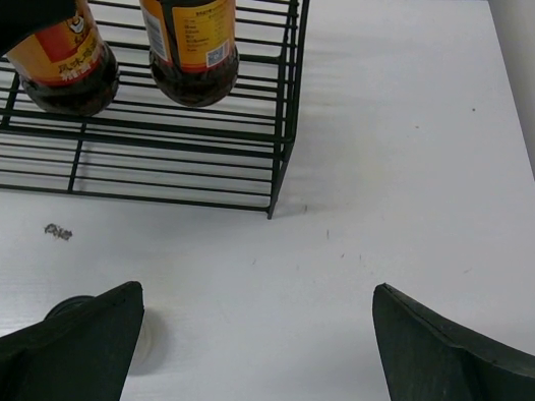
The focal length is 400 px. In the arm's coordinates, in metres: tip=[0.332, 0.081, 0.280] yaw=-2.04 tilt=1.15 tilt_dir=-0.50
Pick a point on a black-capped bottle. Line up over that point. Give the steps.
Black-capped bottle: pixel (191, 33)
Where the gripper would land: (248, 333)
Gap right in the image ≈ -0.040 m
Gap up in the image ≈ 0.158 m
Image right, in the arm's axes = (cos(yaw), sin(yaw)) = (cos(-2.04), sin(-2.04)) = (-0.452, -0.892)
Image up, in the arm's axes = (-sin(yaw), cos(yaw)) = (0.892, -0.452)
Move = gap right × image right + gap up × image up = -0.040 × (-0.452, -0.892) + 0.158 × (0.892, -0.452) = (0.159, -0.036) m
New position = tip + move = (0.332, 0.081) + (0.159, -0.036) = (0.491, 0.045) m
Length of the move = √(0.159² + (-0.036)²) = 0.163 m
Already lined up (within 0.02 m)? 0.163 ≥ 0.02, so no
